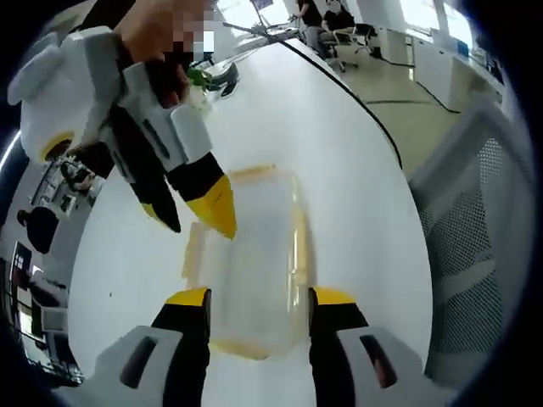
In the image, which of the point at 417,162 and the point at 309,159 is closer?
the point at 309,159

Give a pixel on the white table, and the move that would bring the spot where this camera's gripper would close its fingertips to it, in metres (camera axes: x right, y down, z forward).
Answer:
(339, 143), offset (0.121, -0.153, 0.144)

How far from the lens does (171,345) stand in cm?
4.4

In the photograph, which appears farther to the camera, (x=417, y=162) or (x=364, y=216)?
(x=417, y=162)

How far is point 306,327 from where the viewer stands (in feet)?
0.508

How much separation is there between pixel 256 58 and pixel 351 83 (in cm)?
162.9

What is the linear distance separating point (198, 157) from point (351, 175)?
21.6cm

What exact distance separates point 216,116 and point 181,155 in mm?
495

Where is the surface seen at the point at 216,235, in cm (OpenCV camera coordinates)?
(-7.6, 4.4, 25.7)

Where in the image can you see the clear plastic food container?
[254,263]

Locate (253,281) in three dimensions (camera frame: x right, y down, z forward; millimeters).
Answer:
(-18, 92, 202)

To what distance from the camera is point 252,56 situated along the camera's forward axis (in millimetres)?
972

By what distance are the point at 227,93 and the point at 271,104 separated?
28.0cm

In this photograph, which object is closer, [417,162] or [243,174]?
[243,174]

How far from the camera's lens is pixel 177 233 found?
288 mm

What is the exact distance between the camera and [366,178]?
0.221 meters

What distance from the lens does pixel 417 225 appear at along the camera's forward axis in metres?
0.163

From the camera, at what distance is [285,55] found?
0.714m

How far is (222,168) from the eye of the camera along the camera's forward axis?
13.20 inches

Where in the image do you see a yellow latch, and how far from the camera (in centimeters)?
[299, 246], 20.8 centimeters
